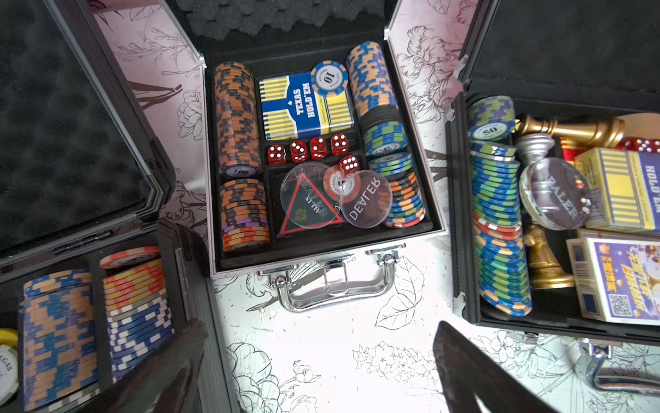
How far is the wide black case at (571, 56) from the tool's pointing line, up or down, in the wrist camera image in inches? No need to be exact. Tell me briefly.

You need 4 inches up.

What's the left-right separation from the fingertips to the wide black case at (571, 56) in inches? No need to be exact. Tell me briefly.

It's 9 inches to the right.

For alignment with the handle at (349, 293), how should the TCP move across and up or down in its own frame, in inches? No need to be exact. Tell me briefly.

Go 1 inch to the right and 3 inches down.

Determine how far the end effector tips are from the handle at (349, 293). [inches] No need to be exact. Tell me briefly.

5 inches.

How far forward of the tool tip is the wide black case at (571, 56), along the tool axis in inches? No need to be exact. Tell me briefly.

7 inches more.

